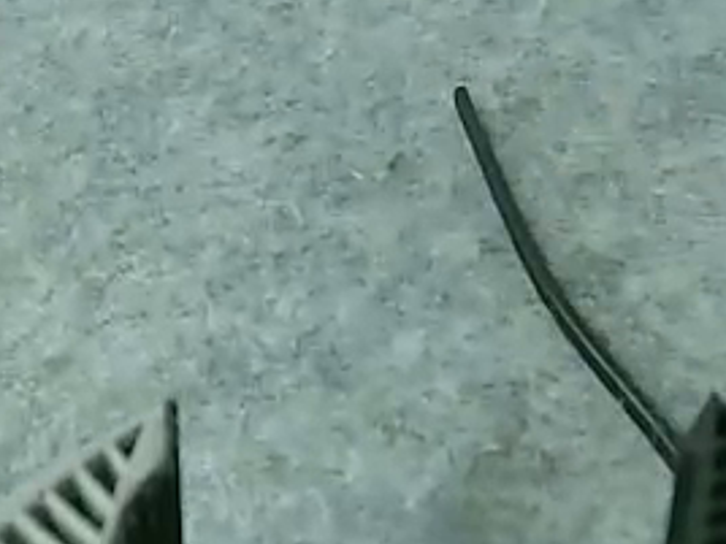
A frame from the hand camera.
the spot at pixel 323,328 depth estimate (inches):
9.4
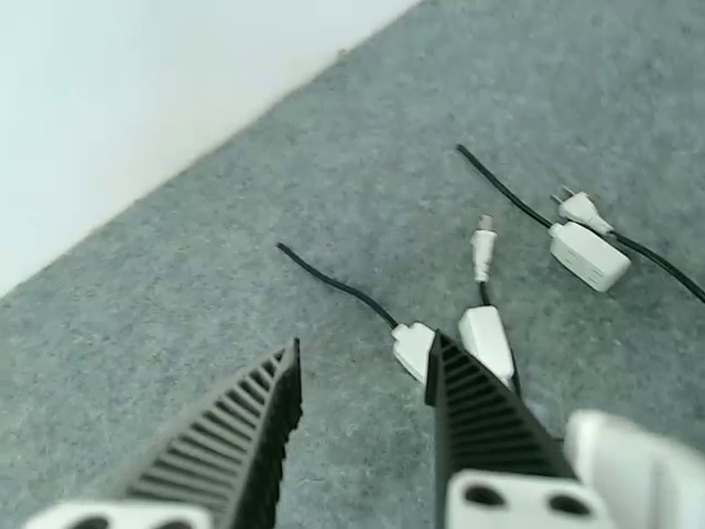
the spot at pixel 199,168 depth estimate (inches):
19.4
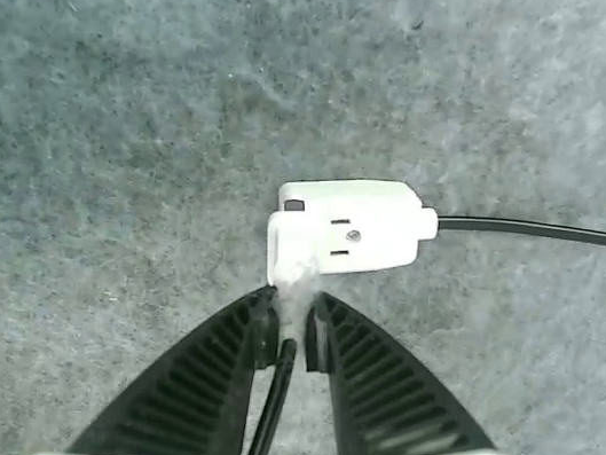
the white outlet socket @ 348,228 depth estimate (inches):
7.1
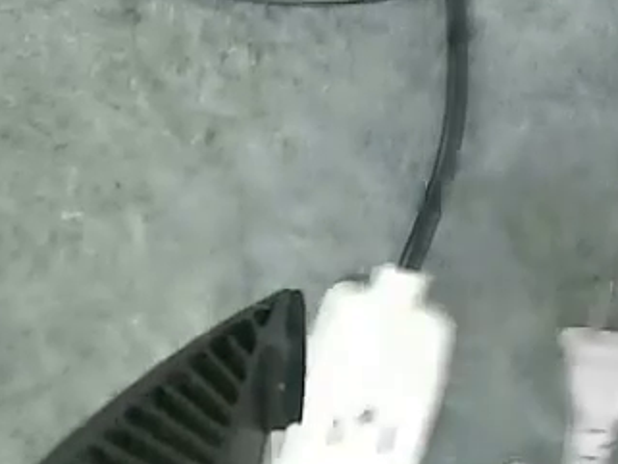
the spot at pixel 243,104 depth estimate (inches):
8.1
